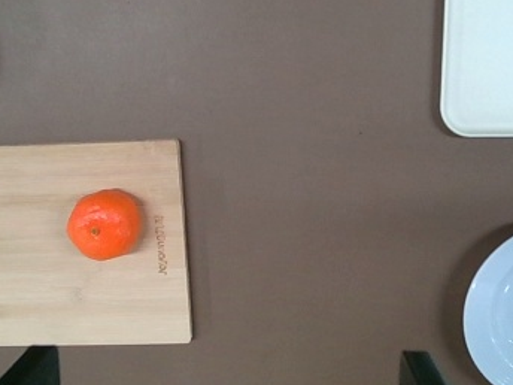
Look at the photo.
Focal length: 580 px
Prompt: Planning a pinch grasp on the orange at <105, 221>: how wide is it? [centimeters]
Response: 7.4

